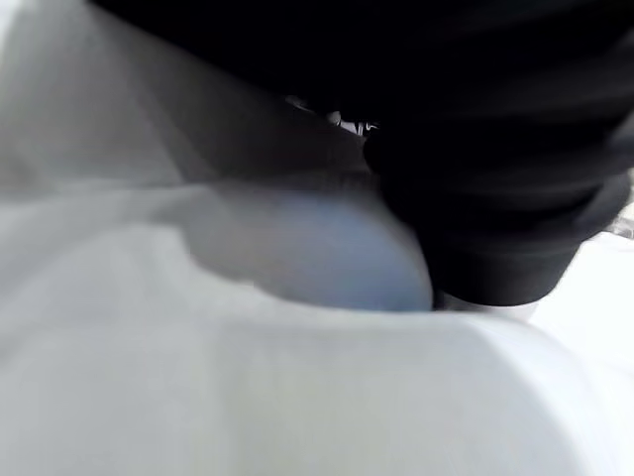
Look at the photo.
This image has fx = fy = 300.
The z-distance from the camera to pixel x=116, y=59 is 84 millimeters.
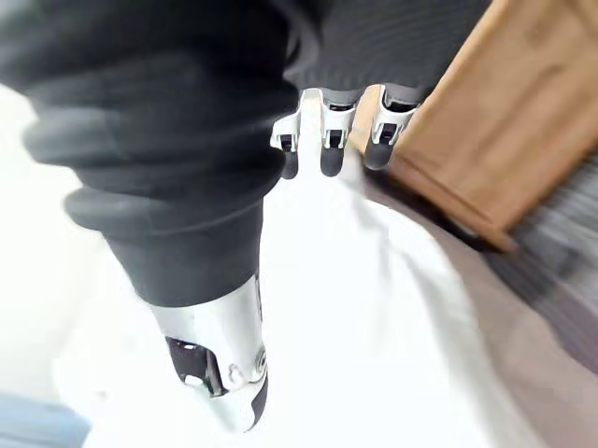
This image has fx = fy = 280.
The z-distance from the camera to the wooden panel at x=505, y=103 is 463 millimeters.
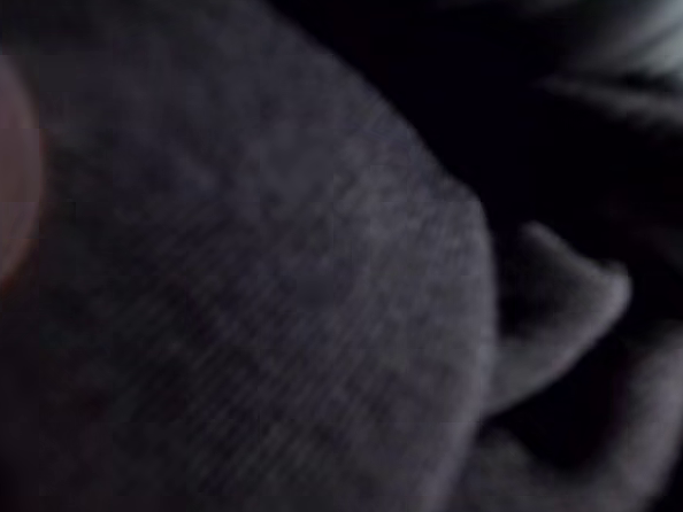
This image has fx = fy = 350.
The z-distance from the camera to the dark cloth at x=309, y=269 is 56 millimeters.
